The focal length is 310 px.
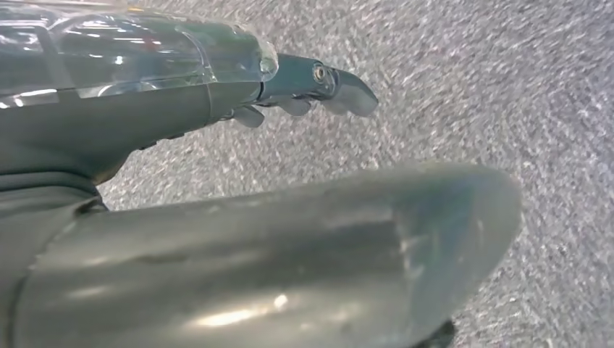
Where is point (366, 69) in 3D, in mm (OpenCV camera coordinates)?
(122, -208, 638)

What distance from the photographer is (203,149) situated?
0.720 m

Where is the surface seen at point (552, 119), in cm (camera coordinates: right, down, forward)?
(43.5, -9.3, 54.9)

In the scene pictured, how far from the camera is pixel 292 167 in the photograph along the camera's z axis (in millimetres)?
660

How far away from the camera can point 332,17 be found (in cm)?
66.8

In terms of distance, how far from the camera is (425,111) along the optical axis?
0.601 meters

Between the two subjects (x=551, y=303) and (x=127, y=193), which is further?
(x=127, y=193)

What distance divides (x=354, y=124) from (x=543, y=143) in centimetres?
33.7

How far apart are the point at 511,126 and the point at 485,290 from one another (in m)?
0.298

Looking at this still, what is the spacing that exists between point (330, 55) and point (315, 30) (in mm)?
68

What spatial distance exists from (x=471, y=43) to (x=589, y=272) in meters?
0.447

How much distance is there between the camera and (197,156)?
0.724m

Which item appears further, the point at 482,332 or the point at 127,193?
the point at 127,193

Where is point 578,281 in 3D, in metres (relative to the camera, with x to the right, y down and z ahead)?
(0.452, 0.183, 0.515)

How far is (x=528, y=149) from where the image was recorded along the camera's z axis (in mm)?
553

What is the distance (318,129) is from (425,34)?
0.929 ft

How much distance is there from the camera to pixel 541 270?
53.1 cm

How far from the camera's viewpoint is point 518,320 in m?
0.532

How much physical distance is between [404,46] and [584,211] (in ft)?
1.417

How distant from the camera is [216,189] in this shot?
70.4 cm
